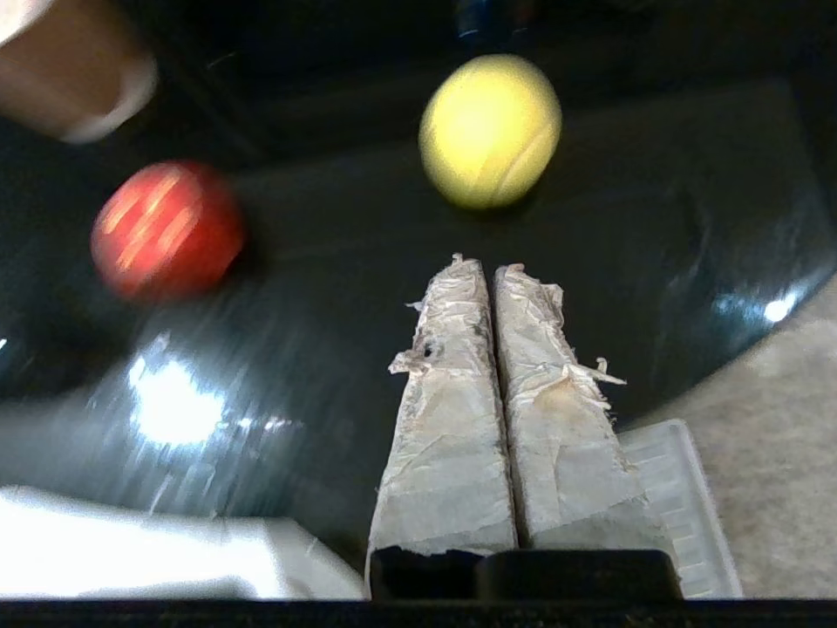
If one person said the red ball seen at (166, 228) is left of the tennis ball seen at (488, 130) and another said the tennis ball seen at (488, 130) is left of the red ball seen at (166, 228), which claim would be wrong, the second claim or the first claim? the second claim
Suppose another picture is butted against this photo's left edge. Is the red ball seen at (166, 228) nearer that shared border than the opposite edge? yes
